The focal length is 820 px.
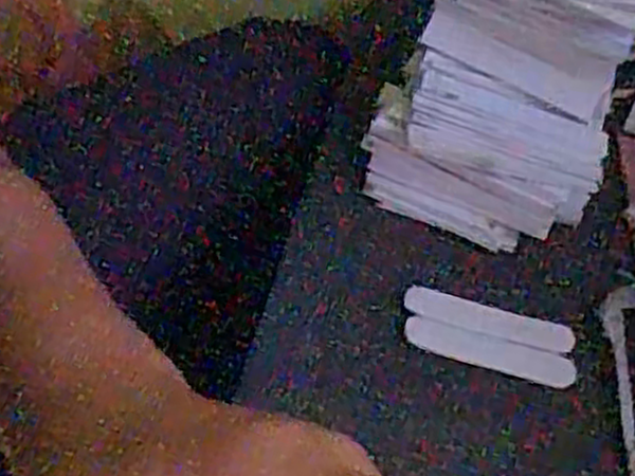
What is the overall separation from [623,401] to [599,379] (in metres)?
0.016

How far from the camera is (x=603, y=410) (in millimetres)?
415

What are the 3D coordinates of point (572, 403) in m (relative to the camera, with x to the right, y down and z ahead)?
(0.130, 0.084, 0.418)

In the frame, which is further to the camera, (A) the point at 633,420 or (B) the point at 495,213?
(B) the point at 495,213

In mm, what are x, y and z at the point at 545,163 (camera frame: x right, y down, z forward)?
(127, -41, 449)

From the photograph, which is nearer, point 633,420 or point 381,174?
point 633,420

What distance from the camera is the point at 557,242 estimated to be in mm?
452

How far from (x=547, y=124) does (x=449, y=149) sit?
57mm

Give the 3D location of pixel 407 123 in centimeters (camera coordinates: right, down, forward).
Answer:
(5.1, -6.3, 44.7)

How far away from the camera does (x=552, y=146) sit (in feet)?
1.476

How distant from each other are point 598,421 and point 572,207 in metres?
0.115

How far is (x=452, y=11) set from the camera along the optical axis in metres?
0.446

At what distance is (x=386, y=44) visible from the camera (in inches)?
16.81

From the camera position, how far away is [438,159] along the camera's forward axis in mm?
451

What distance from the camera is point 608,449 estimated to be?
0.406 metres

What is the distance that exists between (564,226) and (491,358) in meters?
0.085

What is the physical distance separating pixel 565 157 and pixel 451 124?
0.066 m

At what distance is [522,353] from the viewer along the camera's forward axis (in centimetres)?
43.0

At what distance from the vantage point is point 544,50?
0.443 meters

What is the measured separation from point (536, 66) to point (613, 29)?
44mm
